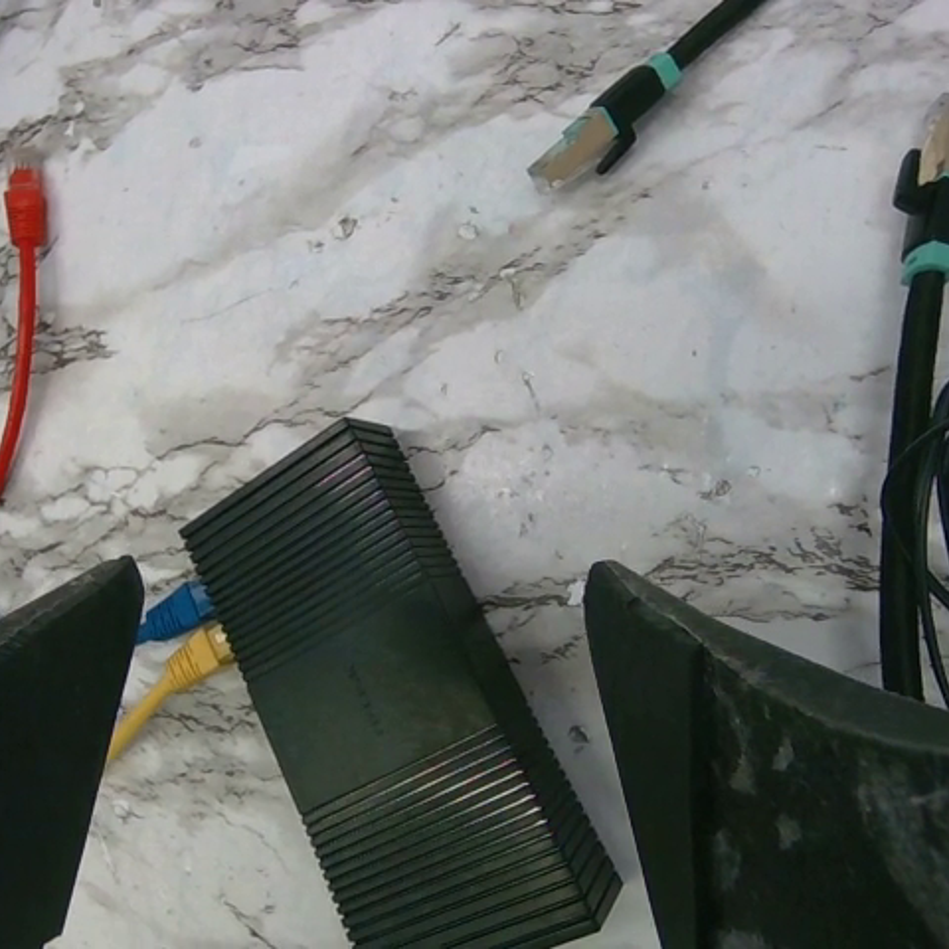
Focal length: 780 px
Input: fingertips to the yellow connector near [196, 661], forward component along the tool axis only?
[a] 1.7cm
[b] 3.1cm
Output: b
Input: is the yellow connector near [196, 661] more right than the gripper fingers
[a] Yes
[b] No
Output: b
